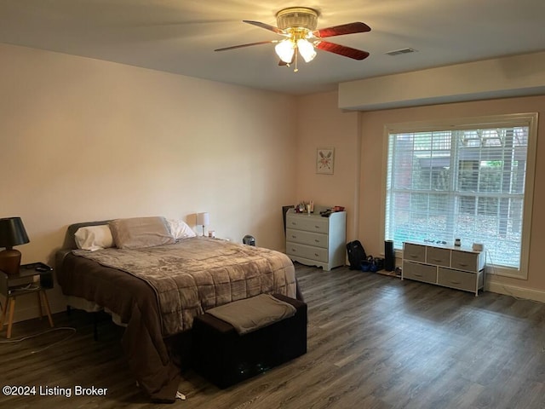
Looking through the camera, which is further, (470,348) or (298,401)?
(470,348)

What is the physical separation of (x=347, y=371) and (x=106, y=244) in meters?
2.59

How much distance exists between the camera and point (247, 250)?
386 cm

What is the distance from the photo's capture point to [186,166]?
5125mm

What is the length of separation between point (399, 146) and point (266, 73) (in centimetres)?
212

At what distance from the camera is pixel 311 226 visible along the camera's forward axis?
19.4 feet

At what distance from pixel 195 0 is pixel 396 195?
13.0 feet

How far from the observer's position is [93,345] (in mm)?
3381

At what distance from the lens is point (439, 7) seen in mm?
2803

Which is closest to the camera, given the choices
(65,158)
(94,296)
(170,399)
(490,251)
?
(170,399)

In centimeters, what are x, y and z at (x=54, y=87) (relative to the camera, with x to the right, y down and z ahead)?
(-214, -115, 400)

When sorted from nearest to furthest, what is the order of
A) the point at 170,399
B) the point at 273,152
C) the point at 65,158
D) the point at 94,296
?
the point at 170,399, the point at 94,296, the point at 65,158, the point at 273,152

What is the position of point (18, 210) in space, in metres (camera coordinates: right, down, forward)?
(-2.40, 0.06, 3.83)

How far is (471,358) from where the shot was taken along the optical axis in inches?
126

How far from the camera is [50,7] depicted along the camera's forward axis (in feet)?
9.27

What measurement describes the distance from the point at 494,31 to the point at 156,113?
3.51 meters

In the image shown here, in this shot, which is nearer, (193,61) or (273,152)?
(193,61)

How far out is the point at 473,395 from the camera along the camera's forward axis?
2688 millimetres

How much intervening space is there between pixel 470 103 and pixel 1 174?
16.7 feet

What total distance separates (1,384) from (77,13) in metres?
2.66

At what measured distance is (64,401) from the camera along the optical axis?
2586 mm

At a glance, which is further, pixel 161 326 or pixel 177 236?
pixel 177 236

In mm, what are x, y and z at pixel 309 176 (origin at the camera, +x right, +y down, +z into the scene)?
(595, -445, 6527)
